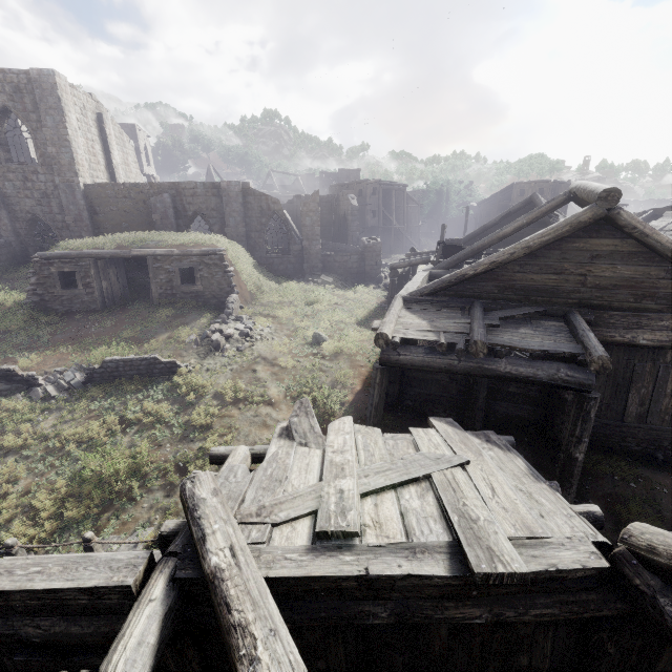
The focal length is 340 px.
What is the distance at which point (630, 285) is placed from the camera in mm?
8039

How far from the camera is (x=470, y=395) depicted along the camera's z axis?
32.1ft

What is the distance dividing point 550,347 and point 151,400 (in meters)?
11.7

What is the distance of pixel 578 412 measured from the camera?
719 centimetres

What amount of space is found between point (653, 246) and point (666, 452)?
17.5 ft

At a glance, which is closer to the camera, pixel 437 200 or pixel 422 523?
pixel 422 523

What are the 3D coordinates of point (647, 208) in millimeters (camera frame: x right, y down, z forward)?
(72561, -29734, 78312)

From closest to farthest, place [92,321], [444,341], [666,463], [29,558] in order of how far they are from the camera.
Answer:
1. [29,558]
2. [444,341]
3. [666,463]
4. [92,321]

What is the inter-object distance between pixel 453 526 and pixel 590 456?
767cm

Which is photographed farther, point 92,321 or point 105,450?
point 92,321

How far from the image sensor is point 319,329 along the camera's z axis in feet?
51.7

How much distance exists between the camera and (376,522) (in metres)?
3.89

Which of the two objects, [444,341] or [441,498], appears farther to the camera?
[444,341]

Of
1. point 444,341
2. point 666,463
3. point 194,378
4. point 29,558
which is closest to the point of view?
point 29,558

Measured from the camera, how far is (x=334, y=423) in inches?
259

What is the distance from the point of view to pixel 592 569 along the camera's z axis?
3.24 metres

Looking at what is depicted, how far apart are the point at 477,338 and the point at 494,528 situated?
15.5ft

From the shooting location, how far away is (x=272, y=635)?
2.53 metres

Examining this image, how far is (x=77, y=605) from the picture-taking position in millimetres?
3396

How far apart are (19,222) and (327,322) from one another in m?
21.8

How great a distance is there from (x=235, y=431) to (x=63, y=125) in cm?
2294

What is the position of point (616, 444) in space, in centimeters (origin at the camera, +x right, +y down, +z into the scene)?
(754, 292, 902)

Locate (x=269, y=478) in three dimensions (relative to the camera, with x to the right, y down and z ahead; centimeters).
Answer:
(-97, 206, 487)
